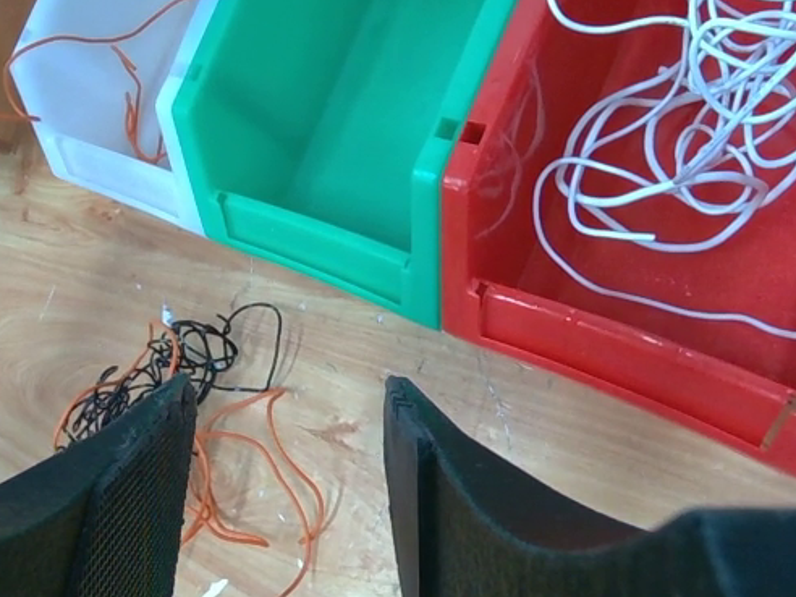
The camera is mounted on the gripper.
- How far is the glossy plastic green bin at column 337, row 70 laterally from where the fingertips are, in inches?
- Right 0.5 inches.
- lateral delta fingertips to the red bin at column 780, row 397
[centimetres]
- Right 13.0 centimetres.
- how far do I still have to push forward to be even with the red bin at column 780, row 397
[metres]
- 0.020 metres.
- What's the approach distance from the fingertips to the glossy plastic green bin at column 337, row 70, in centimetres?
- 21.8 centimetres.
